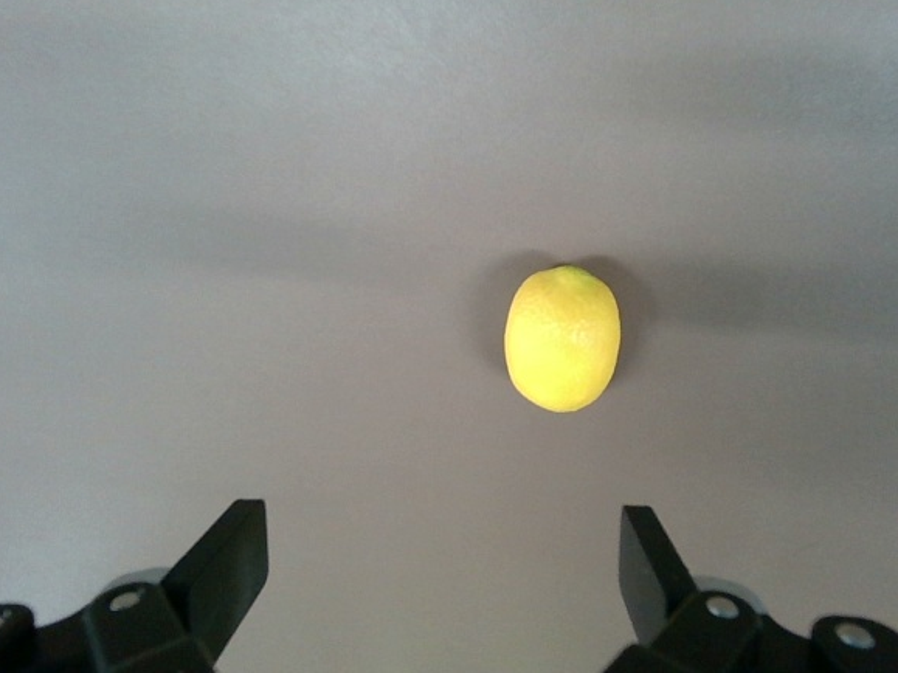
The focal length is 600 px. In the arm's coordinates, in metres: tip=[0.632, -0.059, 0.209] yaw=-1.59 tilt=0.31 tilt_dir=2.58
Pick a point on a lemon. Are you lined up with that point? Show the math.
Lemon: pixel (562, 327)
Where the gripper would land: (515, 314)
Error right in the picture ≈ 0.025 m
Error up in the picture ≈ -0.003 m
Picture right, in the arm's axes = (cos(yaw), sin(yaw)) = (cos(-1.59), sin(-1.59)) = (-0.019, -1.000)
Picture up, in the arm's axes = (-sin(yaw), cos(yaw)) = (1.000, -0.019)
Move = error right × picture right + error up × picture up = 0.025 × (-0.019, -1.000) + (-0.003) × (1.000, -0.019) = (-0.003, -0.025) m
Goal = tip + move = (0.632, -0.059) + (-0.003, -0.025) = (0.629, -0.084) m
Length of the move = √((-0.003)² + (-0.025)²) = 0.025 m
Lined up (within 0.02 m)? 0.025 ≥ 0.02, so no
